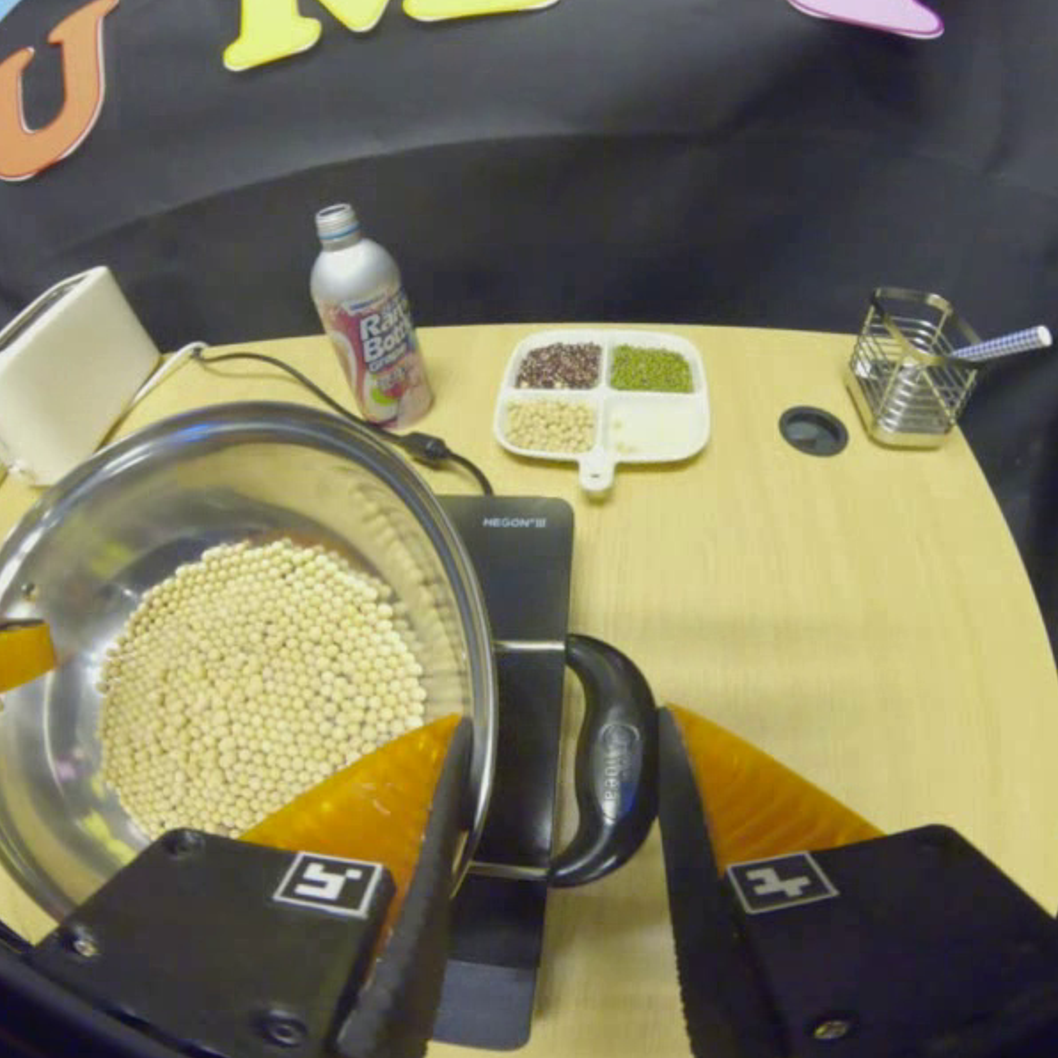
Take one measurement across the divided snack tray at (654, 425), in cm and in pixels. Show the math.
Physical size ≈ 16.1 cm
Edges: (496, 410), (709, 410)
Size in the image = 709 − 496 = 213 px
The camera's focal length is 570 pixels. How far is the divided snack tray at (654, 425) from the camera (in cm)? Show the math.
Depth = focal length × physical size ÷ size in the image = 570 × 16.1 ÷ 213 = 43.1 cm
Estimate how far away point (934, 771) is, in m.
0.225
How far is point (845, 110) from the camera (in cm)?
37.1
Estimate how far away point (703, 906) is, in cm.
6.5
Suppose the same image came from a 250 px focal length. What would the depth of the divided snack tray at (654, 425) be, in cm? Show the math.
Depth = focal length × physical size ÷ size in the image = 250 × 16.1 ÷ 213 = 18.9 cm
